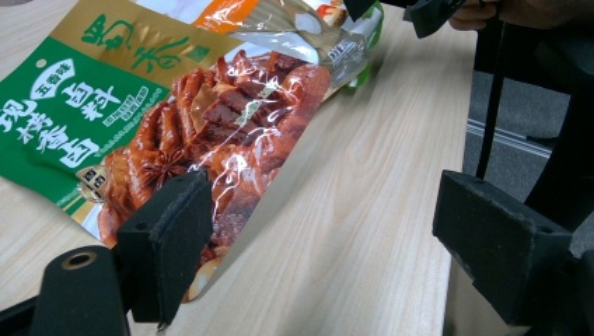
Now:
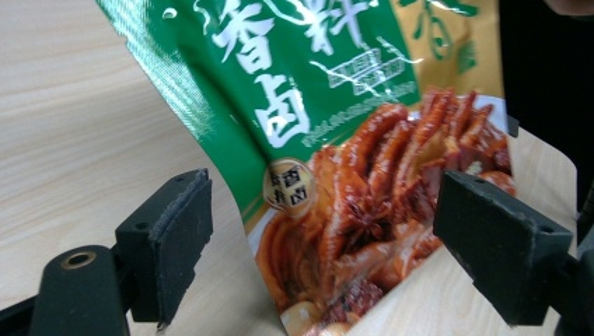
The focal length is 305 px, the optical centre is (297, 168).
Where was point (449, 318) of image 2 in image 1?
[350, 166]
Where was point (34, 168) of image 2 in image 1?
out of view
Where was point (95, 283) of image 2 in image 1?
on the gripper
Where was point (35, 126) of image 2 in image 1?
out of view
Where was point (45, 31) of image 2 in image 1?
out of view
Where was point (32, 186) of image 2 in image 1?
out of view
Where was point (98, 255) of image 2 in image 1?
on the gripper
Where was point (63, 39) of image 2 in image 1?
out of view
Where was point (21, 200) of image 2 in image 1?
out of view
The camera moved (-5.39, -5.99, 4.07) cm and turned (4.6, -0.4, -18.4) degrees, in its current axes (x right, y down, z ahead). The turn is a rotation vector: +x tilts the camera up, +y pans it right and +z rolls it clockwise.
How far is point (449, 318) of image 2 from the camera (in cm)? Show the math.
Match in image 1: (350, 166)
Lens distortion: small
Without the rotation = (350, 166) rotated by (-4.6, 0.4, 18.4) degrees = (346, 207)
Disparity in y = 207 − 318 = -111 px
Pixels from centre = 207 − 168 = 39 px
Depth = (focal length × move down − pixels from centre × move ahead) / disparity = (305 × (-5.99) − 39 × 4.07) / (-111) = (-1826.95 − 158.73) / (-111) = -1985.68 / (-111) = 17.9 cm
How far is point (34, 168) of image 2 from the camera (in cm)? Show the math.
Match in image 1: out of view, so can't triangulate
Depth by eye ≈ 16.9 cm
